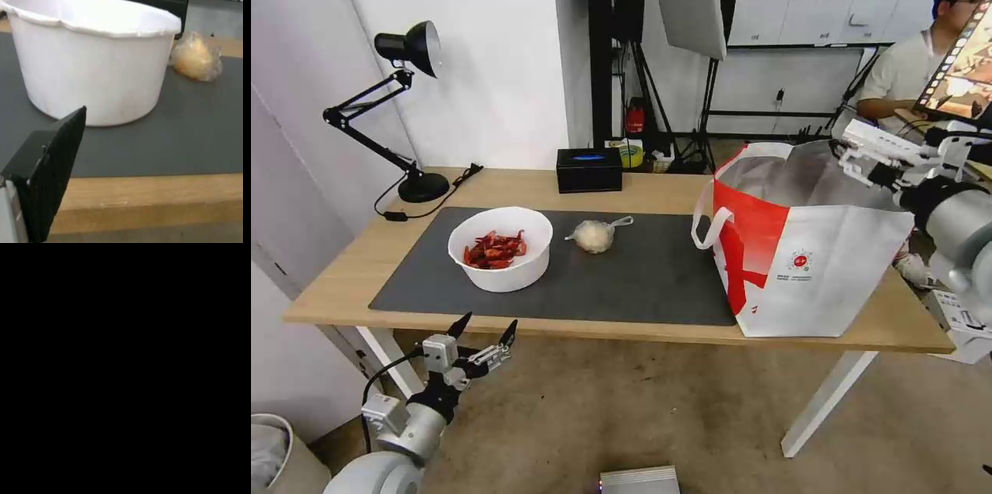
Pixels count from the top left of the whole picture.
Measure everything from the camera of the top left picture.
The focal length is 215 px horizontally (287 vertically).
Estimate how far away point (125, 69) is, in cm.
22.3
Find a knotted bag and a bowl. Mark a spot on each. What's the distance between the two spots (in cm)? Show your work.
Knotted bag: at (196, 57), depth: about 39.6 cm
Bowl: at (94, 71), depth: about 21.5 cm
Gap across the image: about 15.1 cm
Depth gap = 39.6 - 21.5 = 18.1 cm
Straight-line distance = sqrt(gap across the image^2 + depth gap^2) = sqrt(15.1^2 + 18.1^2) = 23.6 cm
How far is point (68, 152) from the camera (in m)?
0.107
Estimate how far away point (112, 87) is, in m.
0.228
